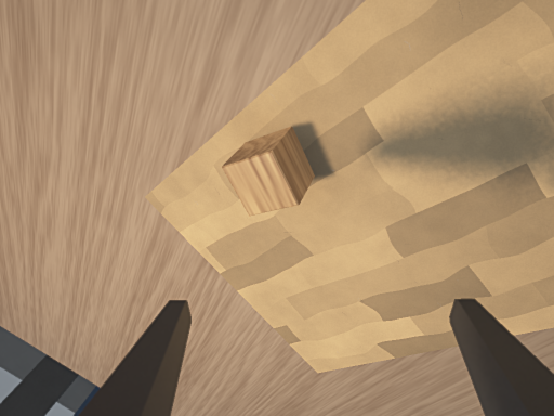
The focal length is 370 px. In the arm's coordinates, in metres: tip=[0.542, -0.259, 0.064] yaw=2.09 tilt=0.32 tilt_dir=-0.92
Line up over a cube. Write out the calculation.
Cube: pixel (269, 172)
Spot straight below the gripper: (366, 167)
Error right in the picture ≈ -0.052 m
Error up in the picture ≈ 0.009 m
Picture right, in the arm's axes = (cos(yaw), sin(yaw)) = (cos(2.09), sin(2.09)) = (-0.496, 0.868)
Picture up, in the arm's axes = (-sin(yaw), cos(yaw)) = (-0.868, -0.496)
Move = error right × picture right + error up × picture up = -0.052 × (-0.496, 0.868) + 0.009 × (-0.868, -0.496) = (0.018, -0.050) m
Goal = tip + move = (0.542, -0.259) + (0.018, -0.050) = (0.560, -0.309) m
Length of the move = √(0.018² + (-0.050)²) = 0.053 m
Lined up before the move (within 0.02 m)? 0.053 ≥ 0.02, so no
